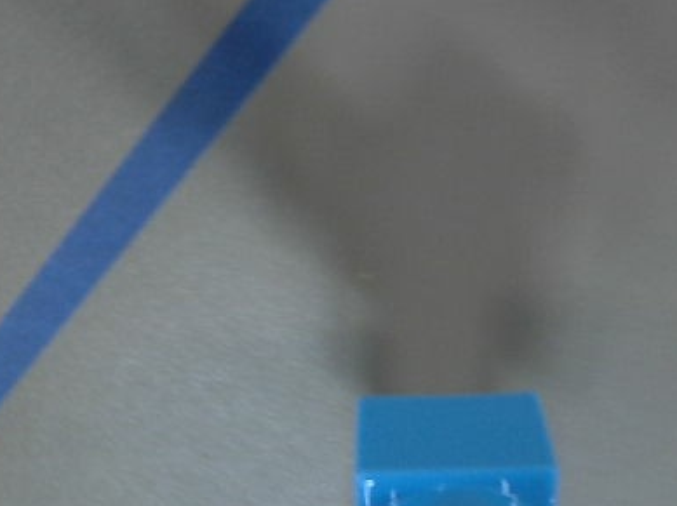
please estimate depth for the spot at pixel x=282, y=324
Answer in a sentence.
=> That's 0.167 m.
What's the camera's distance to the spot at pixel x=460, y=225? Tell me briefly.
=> Maybe 0.155 m.
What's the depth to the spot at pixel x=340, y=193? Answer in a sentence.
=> That's 0.152 m.
